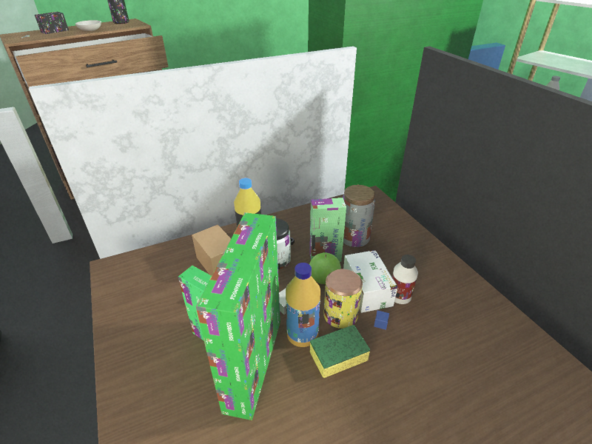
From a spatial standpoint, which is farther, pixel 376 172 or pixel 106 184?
pixel 376 172

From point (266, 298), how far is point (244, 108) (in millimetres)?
678

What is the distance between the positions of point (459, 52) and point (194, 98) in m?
1.284

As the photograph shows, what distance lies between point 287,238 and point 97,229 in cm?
62.9

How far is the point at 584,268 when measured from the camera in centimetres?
81.1

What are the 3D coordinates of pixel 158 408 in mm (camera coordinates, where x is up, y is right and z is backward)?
(-330, -243, -689)

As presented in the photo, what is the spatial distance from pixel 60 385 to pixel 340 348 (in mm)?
1156

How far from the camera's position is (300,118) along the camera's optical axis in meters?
1.247

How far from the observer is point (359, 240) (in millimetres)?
1007

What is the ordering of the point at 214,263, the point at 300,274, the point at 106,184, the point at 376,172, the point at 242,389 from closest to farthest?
1. the point at 242,389
2. the point at 300,274
3. the point at 214,263
4. the point at 106,184
5. the point at 376,172

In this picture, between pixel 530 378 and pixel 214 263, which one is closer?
pixel 530 378

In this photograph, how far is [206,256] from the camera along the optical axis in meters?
0.906

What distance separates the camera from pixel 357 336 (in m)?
0.763

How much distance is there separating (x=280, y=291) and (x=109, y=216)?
0.608 metres

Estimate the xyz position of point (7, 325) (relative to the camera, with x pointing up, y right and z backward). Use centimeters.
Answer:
(-41.8, -116.7, -157.4)

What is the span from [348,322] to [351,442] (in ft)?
0.748

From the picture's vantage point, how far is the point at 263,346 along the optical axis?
68.7 cm

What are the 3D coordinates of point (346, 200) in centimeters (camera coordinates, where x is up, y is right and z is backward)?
(5.4, 12.5, -95.8)

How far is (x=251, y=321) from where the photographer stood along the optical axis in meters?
0.585

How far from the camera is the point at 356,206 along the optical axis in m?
0.947

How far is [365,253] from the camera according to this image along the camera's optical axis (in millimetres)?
913

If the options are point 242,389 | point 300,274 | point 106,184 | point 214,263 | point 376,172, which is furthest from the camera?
point 376,172
